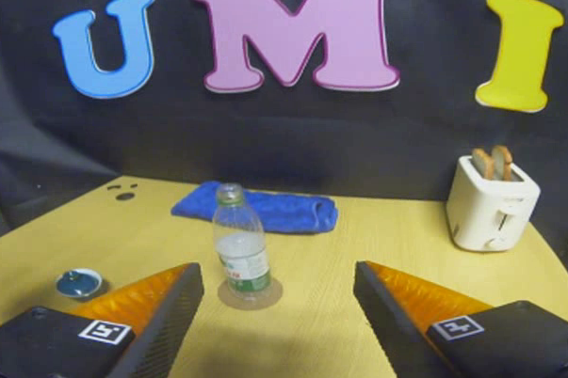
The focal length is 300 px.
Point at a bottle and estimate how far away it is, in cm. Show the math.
Location: (237, 221)
Edge pixels: (215, 245), (264, 238)
Size in pixels = sqrt((264 - 215)**2 + (245 - 238)**2) = 49 px
True size ~ 5.9 cm
Depth = focal length * true size / size in pixels = 300 * 5.9 / 49 = 36.1 cm
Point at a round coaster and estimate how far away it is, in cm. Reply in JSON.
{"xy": [267, 298], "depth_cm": 40.3}
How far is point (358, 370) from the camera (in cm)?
25.9
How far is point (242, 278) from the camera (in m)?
0.348
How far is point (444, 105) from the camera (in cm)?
52.5
